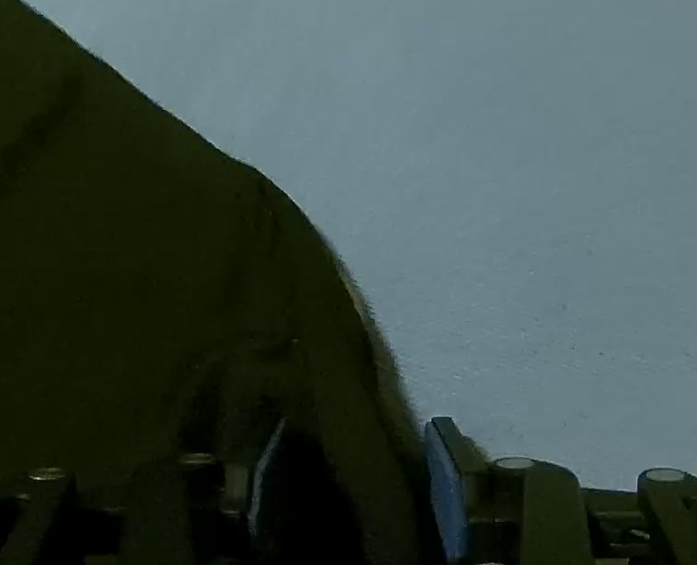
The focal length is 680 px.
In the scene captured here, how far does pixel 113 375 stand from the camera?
166 millimetres

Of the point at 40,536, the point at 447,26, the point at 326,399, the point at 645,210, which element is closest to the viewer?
the point at 40,536

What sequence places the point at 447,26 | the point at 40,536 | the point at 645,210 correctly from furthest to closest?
the point at 447,26 > the point at 645,210 > the point at 40,536

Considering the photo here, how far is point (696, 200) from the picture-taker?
18.0cm

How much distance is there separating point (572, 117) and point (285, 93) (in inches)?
3.73

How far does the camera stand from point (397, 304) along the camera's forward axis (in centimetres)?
18.7

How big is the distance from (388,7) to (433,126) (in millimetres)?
57

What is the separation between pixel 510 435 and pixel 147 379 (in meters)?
0.09

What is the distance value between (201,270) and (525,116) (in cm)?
10.8

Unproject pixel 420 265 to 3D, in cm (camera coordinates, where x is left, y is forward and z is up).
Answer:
(-2.0, 19.1, 0.5)

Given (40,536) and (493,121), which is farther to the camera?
(493,121)

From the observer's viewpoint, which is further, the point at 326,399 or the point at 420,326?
the point at 420,326

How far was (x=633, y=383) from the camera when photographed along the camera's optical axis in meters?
0.17

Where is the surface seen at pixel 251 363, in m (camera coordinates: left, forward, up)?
(0.023, 0.162, -0.019)

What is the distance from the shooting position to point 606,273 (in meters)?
0.18

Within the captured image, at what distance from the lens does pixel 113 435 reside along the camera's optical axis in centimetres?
15.8

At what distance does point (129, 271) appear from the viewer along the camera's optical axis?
0.18 meters

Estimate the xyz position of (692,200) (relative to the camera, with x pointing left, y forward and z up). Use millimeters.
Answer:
(-101, 181, 24)

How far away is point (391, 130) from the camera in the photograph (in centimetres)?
21.0

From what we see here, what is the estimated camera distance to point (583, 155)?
0.19 meters

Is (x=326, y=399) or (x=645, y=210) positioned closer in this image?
(x=326, y=399)

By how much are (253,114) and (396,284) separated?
0.08m
